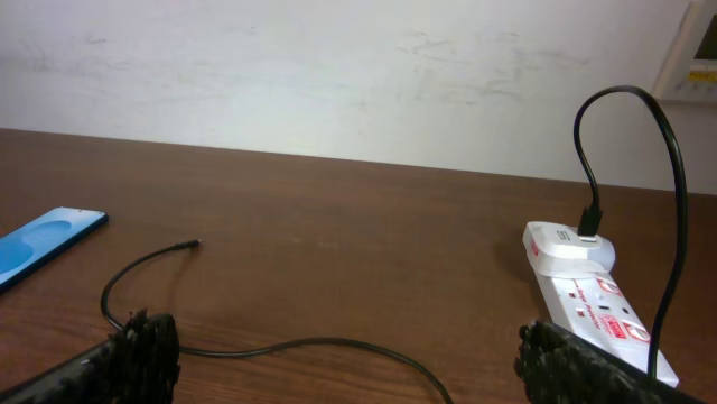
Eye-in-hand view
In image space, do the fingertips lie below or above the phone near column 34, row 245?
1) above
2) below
2
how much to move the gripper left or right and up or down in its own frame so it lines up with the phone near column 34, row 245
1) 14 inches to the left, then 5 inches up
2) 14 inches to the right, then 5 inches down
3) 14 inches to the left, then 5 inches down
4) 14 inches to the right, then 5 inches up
3
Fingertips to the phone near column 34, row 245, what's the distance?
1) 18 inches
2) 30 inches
1
